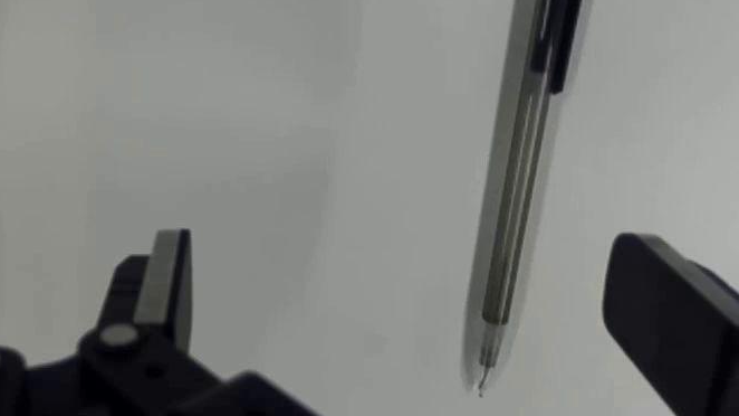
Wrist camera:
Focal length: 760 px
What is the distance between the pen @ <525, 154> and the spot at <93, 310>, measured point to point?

I'd say 14 cm.

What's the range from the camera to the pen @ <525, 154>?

23 cm or so.

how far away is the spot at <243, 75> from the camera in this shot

The spot at <243, 75> sits about 22 cm away.

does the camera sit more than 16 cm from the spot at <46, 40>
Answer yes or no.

Yes.

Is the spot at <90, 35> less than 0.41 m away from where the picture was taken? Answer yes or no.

Yes.

